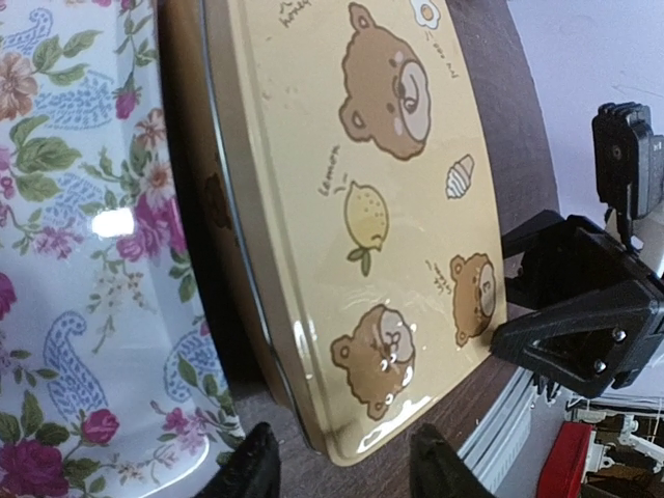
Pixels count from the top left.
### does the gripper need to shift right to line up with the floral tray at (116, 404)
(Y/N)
N.

